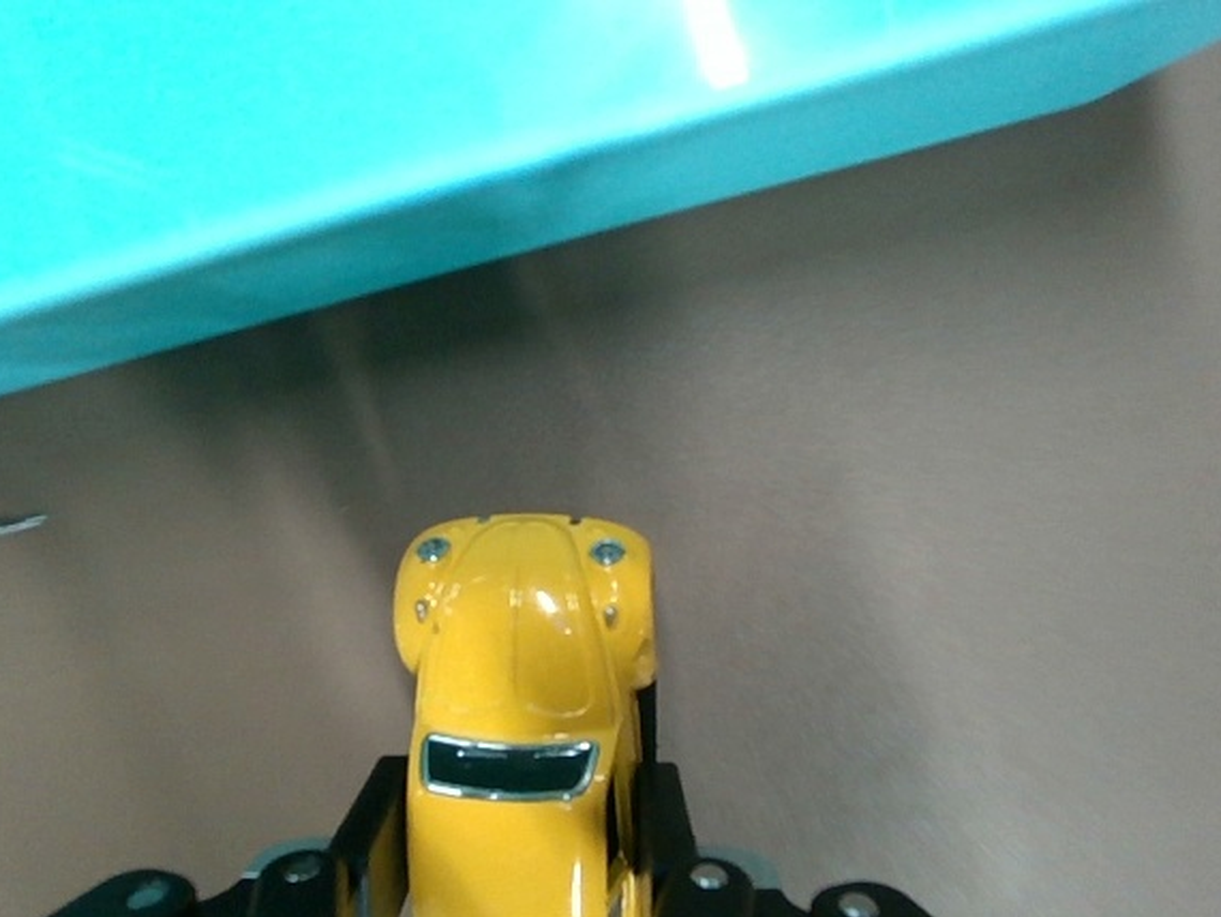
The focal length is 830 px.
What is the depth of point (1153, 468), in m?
0.185
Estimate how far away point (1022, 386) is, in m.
0.185
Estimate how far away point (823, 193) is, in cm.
18.3
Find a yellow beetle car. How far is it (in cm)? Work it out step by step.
Position in the image: (521, 609)
Edge pixels: (410, 771), (632, 771)
Size in the image = 632 - 410 = 222 px
Real size ~ 3.8 cm
Depth = focal length * real size / size in the image = 830 * 3.8 / 222 = 14.2 cm
